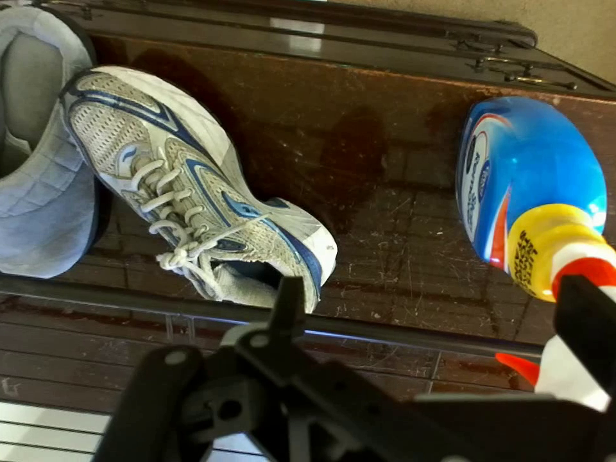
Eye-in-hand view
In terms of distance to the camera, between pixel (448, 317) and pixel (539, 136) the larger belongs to pixel (448, 317).
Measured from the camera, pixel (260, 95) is 42 centimetres away.
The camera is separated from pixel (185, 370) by 10 centimetres.
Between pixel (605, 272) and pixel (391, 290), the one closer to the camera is pixel (605, 272).
